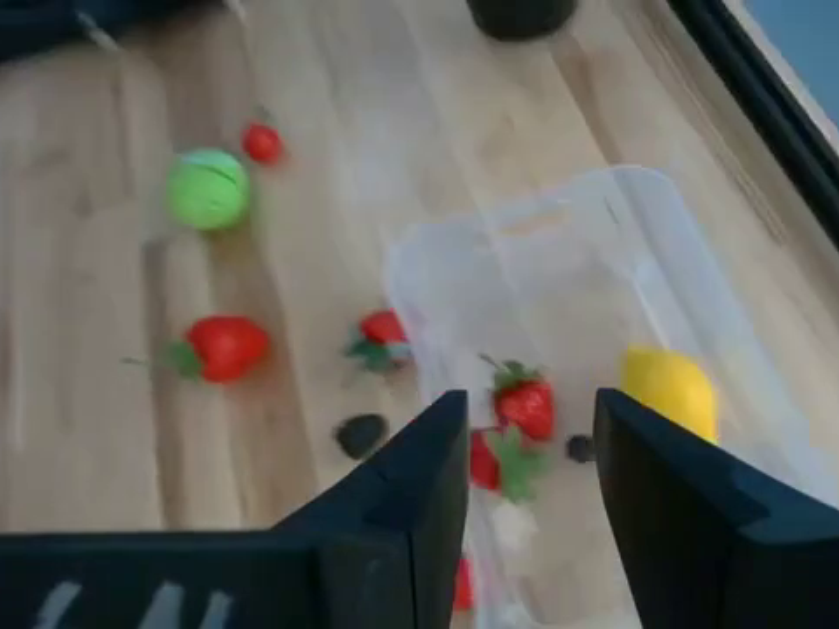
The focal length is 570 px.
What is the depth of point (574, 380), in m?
0.312
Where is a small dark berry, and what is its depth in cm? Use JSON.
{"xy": [362, 430], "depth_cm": 29.4}
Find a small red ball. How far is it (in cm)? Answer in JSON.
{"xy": [261, 138], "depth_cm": 37.9}
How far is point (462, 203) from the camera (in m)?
0.364
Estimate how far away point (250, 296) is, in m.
0.354
